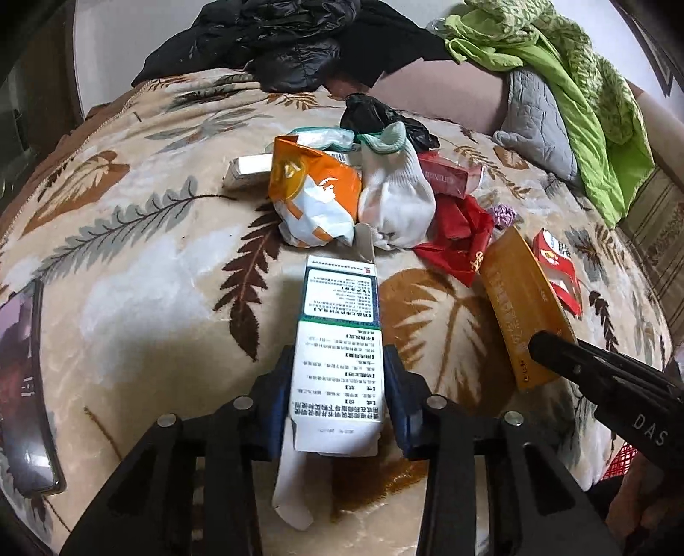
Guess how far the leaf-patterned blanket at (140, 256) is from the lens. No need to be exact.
I'd say 14 centimetres.
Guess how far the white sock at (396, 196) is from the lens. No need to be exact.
I'd say 16 centimetres.
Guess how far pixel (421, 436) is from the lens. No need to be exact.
I'd say 7 centimetres.
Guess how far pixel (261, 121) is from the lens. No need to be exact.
I'd say 29 centimetres.
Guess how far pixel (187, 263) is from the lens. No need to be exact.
I'd say 15 centimetres.
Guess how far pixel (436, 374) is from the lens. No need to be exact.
I'd say 13 centimetres.
